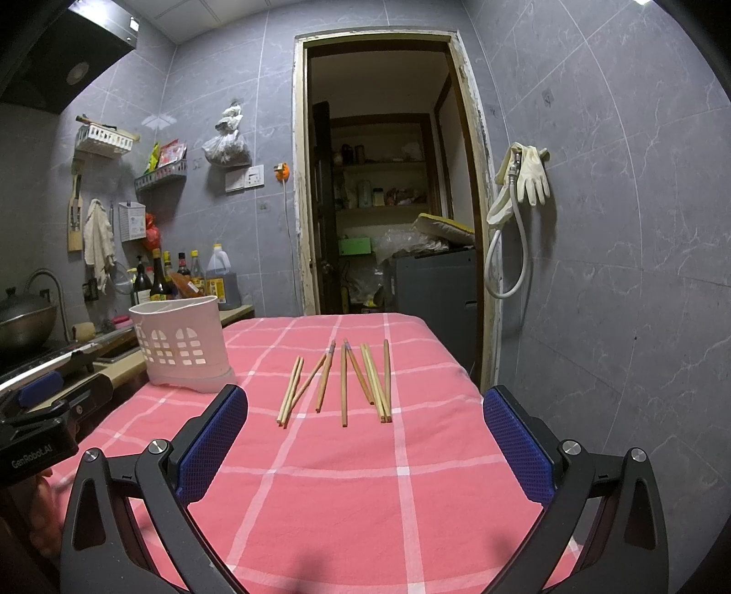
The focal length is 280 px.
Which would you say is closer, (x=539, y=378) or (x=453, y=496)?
(x=453, y=496)

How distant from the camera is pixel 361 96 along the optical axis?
1903 mm

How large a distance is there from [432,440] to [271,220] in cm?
97.3

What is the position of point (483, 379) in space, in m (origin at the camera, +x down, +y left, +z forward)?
(0.321, -0.525, 1.114)

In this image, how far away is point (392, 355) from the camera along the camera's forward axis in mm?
446

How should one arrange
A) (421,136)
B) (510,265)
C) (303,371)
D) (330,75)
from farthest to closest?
(421,136) > (330,75) > (510,265) > (303,371)

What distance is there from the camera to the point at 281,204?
980mm

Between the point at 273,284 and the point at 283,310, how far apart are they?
0.343 ft

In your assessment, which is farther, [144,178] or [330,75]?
[330,75]

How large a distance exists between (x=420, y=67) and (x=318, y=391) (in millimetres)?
2116

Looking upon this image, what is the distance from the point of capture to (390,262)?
1505 mm

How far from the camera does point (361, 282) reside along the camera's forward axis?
2.28 m

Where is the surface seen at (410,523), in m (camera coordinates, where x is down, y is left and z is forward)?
(0.142, -0.031, 0.140)

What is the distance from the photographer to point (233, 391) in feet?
0.32

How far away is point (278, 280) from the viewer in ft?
3.39

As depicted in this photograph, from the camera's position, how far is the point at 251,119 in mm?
907

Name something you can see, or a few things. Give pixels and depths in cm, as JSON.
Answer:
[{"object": "pink checked tablecloth", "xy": [366, 494], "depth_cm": 17.1}, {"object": "open doorway", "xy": [389, 183], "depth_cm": 218.3}]

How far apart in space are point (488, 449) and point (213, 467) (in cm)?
21.2
